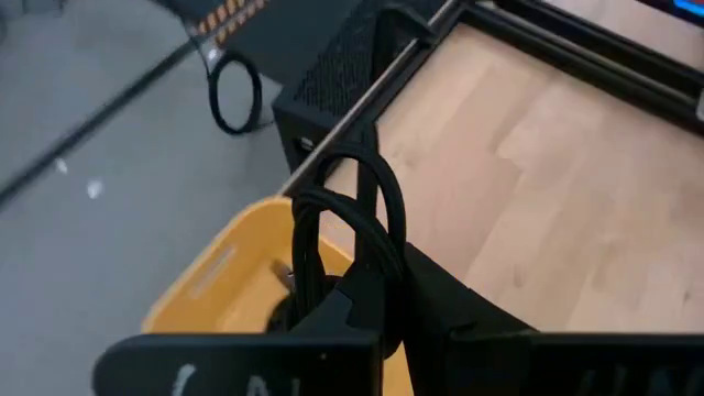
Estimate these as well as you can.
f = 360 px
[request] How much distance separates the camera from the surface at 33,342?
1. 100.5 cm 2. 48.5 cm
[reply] 1.
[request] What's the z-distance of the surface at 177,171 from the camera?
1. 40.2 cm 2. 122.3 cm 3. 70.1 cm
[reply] 2.
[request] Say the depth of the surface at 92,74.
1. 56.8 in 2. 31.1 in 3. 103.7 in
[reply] 1.
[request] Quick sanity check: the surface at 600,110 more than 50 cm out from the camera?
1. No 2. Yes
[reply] 1.
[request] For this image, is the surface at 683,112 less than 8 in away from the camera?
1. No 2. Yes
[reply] 1.
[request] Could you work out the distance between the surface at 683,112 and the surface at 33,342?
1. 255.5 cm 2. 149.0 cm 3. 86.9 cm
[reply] 2.
